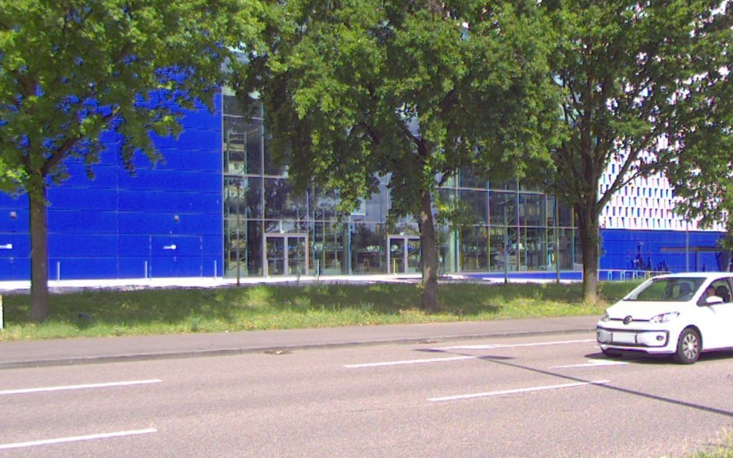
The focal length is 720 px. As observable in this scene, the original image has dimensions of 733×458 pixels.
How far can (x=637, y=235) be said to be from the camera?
5548 centimetres

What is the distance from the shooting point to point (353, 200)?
20222 mm

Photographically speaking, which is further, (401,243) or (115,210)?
(401,243)

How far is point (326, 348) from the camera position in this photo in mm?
14045

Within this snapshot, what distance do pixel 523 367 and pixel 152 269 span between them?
27509 mm

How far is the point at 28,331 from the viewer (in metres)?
15.2

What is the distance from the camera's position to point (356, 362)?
1157 cm

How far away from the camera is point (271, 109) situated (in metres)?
24.0

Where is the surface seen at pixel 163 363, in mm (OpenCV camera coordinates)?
(-3329, 2134, 11735)

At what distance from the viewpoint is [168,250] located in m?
35.4

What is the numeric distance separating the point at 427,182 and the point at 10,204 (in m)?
20.0

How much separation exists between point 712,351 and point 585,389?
5.48 m

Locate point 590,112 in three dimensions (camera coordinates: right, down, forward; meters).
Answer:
(8.38, -4.19, 27.12)

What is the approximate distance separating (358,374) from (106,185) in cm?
2701

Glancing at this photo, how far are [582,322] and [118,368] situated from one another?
1302cm

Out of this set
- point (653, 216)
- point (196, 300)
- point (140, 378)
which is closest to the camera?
point (140, 378)

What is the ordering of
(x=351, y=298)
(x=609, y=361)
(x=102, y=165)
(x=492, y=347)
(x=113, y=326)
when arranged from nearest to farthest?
(x=609, y=361)
(x=492, y=347)
(x=113, y=326)
(x=351, y=298)
(x=102, y=165)

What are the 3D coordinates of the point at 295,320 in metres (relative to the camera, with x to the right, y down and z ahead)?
(-1.85, 2.28, 18.52)

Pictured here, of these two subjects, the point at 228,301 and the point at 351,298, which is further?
the point at 351,298

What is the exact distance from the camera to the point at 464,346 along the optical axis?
47.1 feet

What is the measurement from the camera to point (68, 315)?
1786 centimetres

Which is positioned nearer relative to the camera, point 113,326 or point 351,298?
point 113,326

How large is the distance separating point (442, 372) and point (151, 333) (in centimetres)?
773
